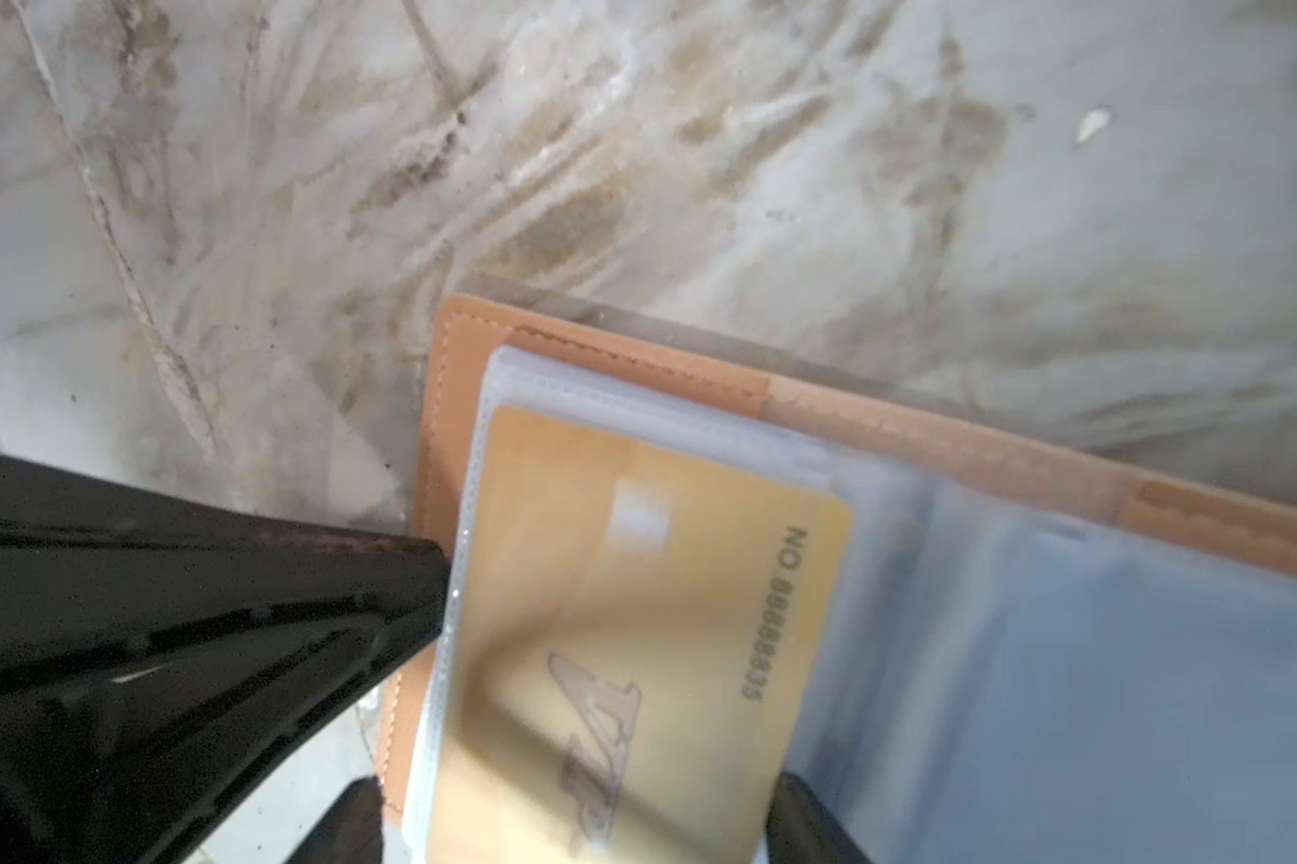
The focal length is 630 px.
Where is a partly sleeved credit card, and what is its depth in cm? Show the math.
Pixel: (621, 672)
Opposite edges: (452, 671), (781, 763)
Size in pixels = sqrt((781 - 452)^2 + (763 - 671)^2) = 342 px
True size ≈ 5.3 cm
Depth = focal length * true size / size in pixels = 630 * 5.3 / 342 = 9.8 cm
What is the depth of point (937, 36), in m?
0.08
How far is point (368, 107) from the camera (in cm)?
12.0
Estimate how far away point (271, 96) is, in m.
0.13
